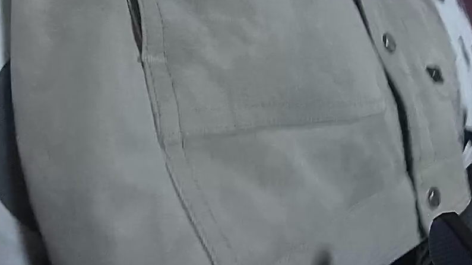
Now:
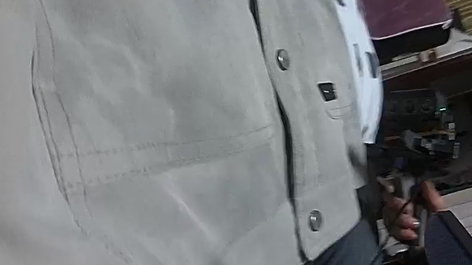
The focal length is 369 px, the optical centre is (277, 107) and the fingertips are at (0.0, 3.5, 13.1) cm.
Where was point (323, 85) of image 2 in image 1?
[430, 69]
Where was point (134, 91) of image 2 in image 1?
[248, 58]
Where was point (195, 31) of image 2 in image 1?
[303, 9]
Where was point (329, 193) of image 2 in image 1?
[445, 171]
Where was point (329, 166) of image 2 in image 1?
[443, 145]
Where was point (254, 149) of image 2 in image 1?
[368, 118]
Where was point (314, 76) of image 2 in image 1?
[421, 60]
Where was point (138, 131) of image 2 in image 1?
[250, 92]
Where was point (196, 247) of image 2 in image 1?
[315, 200]
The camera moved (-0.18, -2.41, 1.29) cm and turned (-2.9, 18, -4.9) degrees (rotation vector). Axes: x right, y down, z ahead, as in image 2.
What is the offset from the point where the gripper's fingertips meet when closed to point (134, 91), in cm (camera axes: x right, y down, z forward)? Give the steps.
In image 1: (248, 58)
Lens distortion: small
Without the rotation = (248, 58) rotated by (2.9, -18, 4.9) degrees = (129, 26)
Disparity in y = 26 - 91 = -65 px
Pixels from centre = 26 - 107 = -81 px
Depth = (focal length * move down - pixels from centre * move ahead) / disparity = (369 * (-2.41) - (-81) * 1.29) / (-65) = (-889.29 - (-104.49)) / (-65) = -784.8 / (-65) = 12.1 cm
Right of the camera: about -5.0 cm
Down from the camera: about -0.6 cm
Offset = (right, down, depth) - fingertips = (-5.0, -0.6, 12.1) - (0.0, 3.5, 13.1) = (-5.0, -4.1, -1.0) cm
Would the fingertips close on that exact spot? no
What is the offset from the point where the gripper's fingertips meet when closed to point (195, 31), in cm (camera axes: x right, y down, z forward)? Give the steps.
In image 1: (303, 9)
Lens distortion: small
Without the rotation = (303, 9) rotated by (2.9, -18, 4.9) degrees = (194, -16)
Disparity in y = -16 - 31 = -47 px
Pixels from centre = -16 - 107 = -123 px
Depth = (focal length * move down - pixels from centre * move ahead) / disparity = (369 * (-2.41) - (-123) * 1.29) / (-47) = (-889.29 - (-158.67)) / (-47) = -730.62 / (-47) = 15.5 cm
Right of the camera = (x - centre x) * depth / focal length = (195 - 277) * 15.5 / 369 = -3.4 cm
Down from the camera = (y - centre y) * depth / focal length = (31 - 107) * 15.5 / 369 = -3.2 cm
Offset = (right, down, depth) - fingertips = (-3.4, -3.2, 15.5) - (0.0, 3.5, 13.1) = (-3.4, -6.7, 2.4) cm
Would the fingertips close on that exact spot? no
